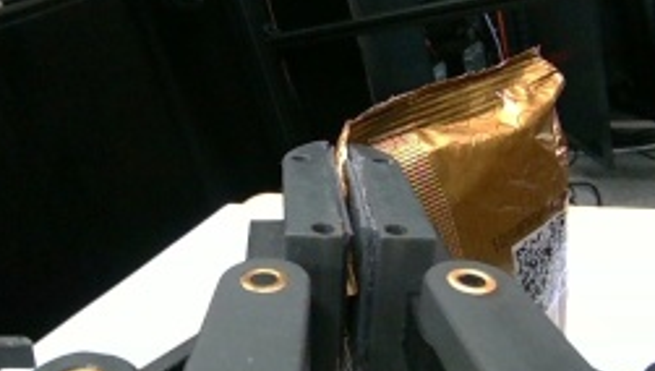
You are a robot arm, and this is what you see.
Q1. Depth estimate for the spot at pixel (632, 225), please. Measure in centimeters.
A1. roughly 49.9 cm

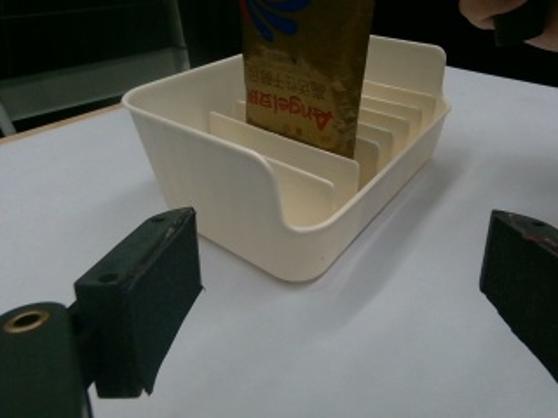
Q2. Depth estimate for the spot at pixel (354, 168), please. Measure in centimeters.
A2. roughly 22.0 cm

